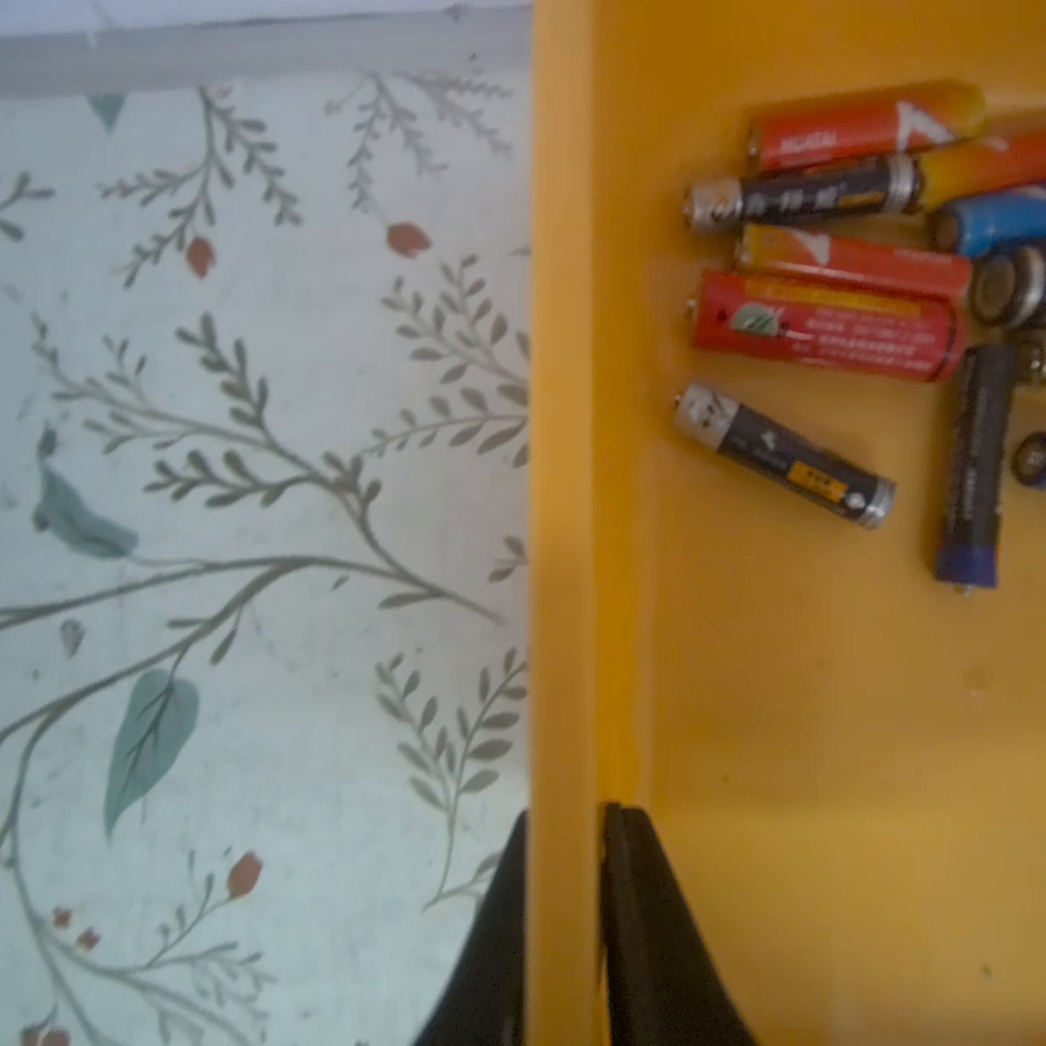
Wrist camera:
The true length of the red battery at (764, 317), not its pixel size, is 5 cm.
Looking through the camera, the red battery at (764, 317) is about 11 cm away.
